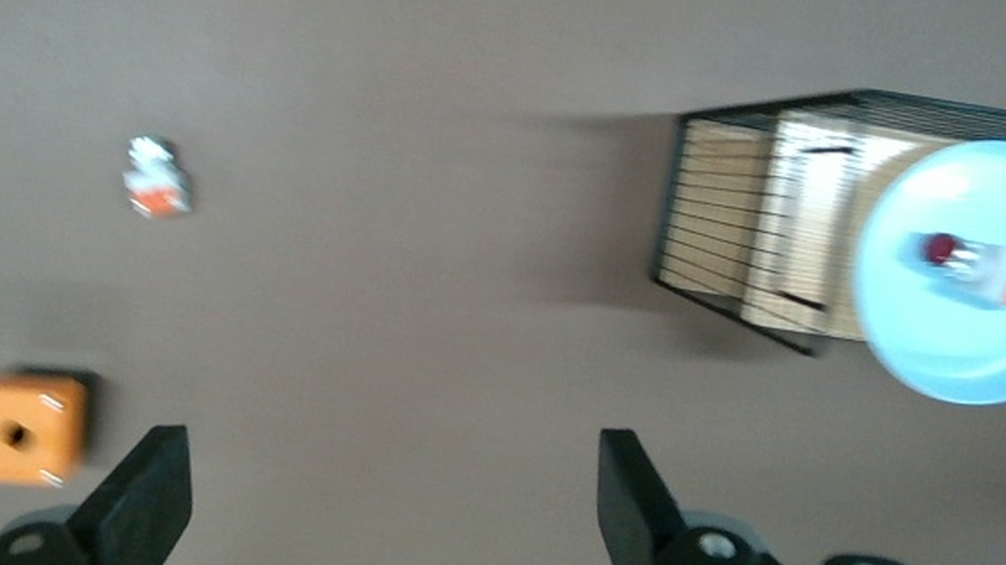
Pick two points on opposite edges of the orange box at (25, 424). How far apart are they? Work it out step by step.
Actual size: about 8.6 cm
Edge pixels: (24, 483), (27, 375)
Apparent size = sqrt((27 - 24)^2 + (483 - 375)^2) = 108 px
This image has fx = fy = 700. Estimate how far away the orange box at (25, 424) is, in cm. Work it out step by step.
Depth = focal length * actual size / apparent size = 700 * 8.6 / 108 = 55.7 cm
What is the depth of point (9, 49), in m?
0.593
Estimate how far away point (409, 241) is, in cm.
62.7
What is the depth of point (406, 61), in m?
0.614
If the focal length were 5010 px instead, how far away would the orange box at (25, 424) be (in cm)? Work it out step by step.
Depth = focal length * actual size / apparent size = 5010 * 8.6 / 108 = 398.9 cm
